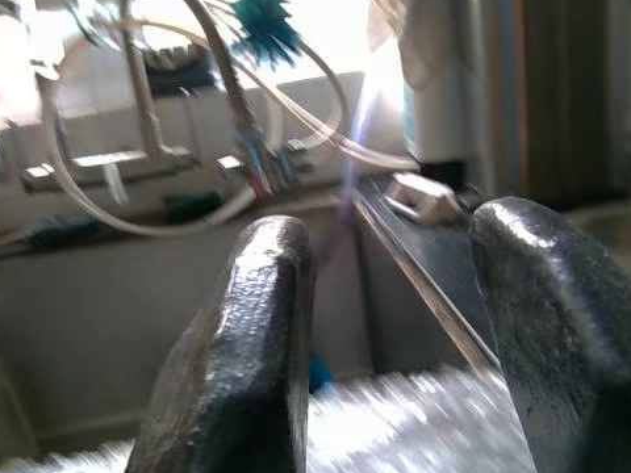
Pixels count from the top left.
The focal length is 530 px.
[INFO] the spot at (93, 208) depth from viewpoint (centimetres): 54.7
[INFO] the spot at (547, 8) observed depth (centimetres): 35.5
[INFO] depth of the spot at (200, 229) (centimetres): 56.3
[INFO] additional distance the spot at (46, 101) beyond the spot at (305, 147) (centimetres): 10.8
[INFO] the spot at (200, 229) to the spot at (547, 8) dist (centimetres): 38.0
